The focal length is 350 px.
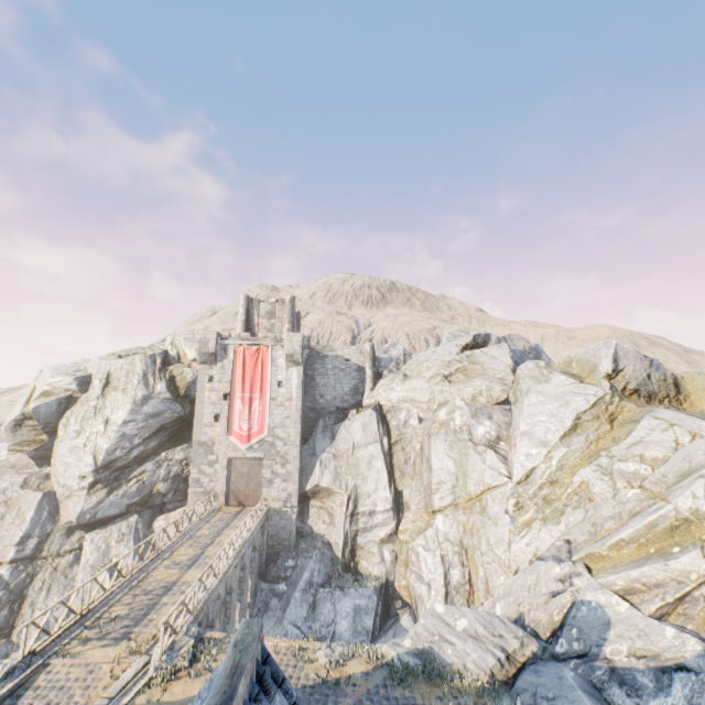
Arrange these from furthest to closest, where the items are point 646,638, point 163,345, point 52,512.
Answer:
point 163,345, point 52,512, point 646,638

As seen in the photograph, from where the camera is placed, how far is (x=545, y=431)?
67.7 ft

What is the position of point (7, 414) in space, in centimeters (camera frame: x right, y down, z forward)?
(-5428, 978, 5541)

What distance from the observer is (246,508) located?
28.8 meters

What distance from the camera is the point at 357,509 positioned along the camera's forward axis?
90.7 ft

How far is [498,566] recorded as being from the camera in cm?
1852

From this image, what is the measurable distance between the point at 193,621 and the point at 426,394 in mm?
21679

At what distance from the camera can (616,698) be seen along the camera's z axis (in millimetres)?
9180

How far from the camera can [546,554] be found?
51.1 ft

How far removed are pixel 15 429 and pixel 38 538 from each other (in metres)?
11.9

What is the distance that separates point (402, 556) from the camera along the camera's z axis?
24.6 meters

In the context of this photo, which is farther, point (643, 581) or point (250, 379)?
point (250, 379)

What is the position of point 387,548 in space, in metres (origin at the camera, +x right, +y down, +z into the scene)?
(2.51, 14.14, 25.50)

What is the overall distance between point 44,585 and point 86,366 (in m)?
19.4

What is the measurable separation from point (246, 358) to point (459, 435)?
18.8 metres

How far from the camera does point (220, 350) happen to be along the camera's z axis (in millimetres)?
31156

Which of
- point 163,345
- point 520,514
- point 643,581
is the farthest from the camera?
point 163,345

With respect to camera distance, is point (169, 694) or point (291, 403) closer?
point (169, 694)

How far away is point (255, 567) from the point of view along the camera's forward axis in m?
25.3

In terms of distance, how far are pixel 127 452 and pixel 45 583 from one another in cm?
993

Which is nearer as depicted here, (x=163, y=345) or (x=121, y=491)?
(x=121, y=491)

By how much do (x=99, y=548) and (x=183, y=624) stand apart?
20260 mm

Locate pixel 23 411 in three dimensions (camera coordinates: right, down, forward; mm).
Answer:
(-31016, 5559, 33250)
